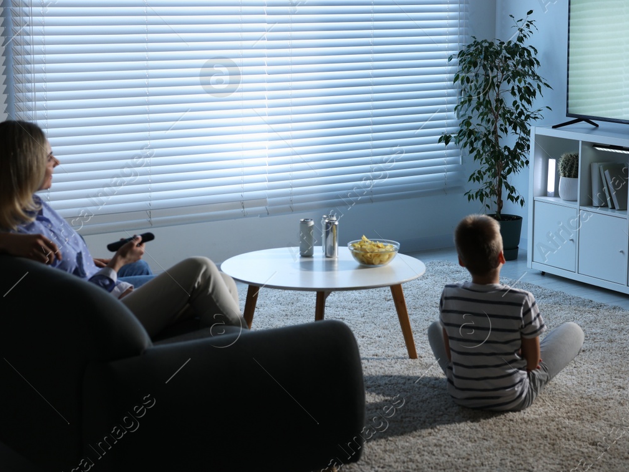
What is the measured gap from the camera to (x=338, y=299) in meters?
4.95

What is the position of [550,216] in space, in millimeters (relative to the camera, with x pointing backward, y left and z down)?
(-5380, -1293, -106)

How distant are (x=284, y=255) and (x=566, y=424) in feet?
4.71

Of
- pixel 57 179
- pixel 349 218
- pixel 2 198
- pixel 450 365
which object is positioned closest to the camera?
pixel 2 198

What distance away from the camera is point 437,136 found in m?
6.17

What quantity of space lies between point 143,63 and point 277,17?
0.84 meters

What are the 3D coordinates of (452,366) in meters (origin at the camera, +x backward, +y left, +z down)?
(-3.37, -0.47, 0.44)

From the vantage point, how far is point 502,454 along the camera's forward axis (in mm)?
2955

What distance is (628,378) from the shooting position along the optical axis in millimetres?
3694

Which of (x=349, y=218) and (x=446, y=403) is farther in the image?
(x=349, y=218)

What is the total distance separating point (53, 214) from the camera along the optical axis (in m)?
3.11

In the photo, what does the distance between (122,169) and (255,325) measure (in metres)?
1.24

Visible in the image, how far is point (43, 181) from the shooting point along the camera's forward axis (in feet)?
9.17

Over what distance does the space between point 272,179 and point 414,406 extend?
247 centimetres

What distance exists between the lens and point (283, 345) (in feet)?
7.90

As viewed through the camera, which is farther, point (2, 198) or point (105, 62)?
point (105, 62)

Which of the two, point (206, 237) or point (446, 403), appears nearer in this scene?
point (446, 403)

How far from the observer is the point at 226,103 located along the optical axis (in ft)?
17.7

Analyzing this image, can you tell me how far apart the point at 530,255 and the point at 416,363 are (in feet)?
6.20

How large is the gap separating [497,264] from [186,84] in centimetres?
256

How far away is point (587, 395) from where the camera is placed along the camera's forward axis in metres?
3.50

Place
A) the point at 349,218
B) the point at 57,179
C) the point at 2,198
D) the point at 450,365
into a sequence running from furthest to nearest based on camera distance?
1. the point at 349,218
2. the point at 57,179
3. the point at 450,365
4. the point at 2,198

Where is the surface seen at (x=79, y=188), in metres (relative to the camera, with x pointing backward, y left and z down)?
(-5.07, 1.20, -0.24)
